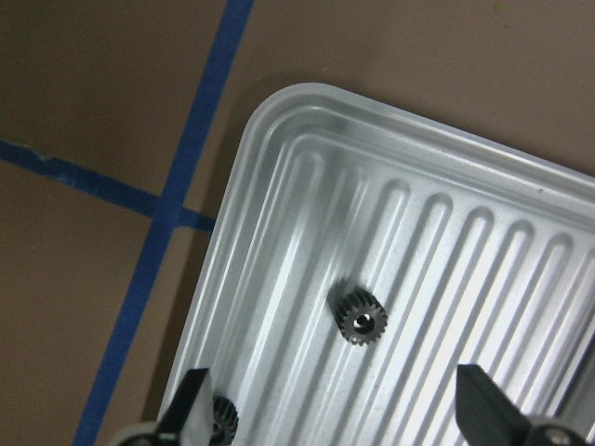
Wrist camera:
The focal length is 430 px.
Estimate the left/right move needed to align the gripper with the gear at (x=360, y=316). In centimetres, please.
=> 1.5 centimetres right
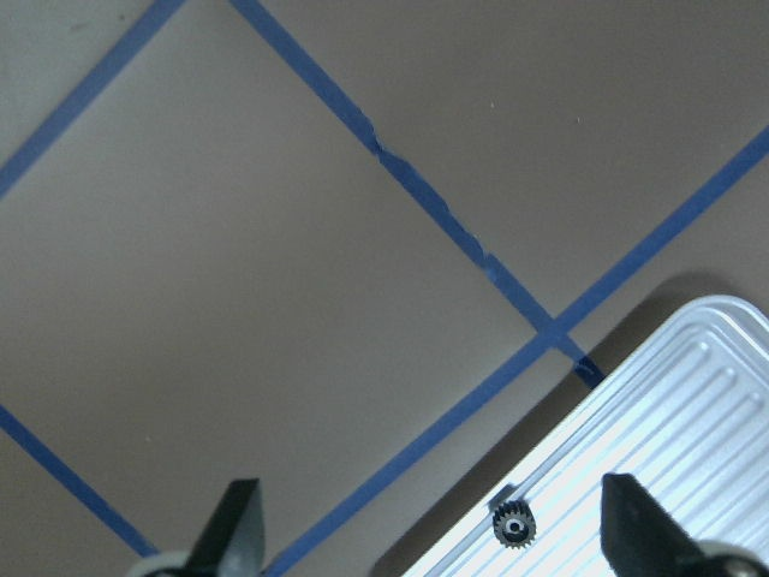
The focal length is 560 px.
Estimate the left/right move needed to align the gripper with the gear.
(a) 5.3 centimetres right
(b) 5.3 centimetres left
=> a
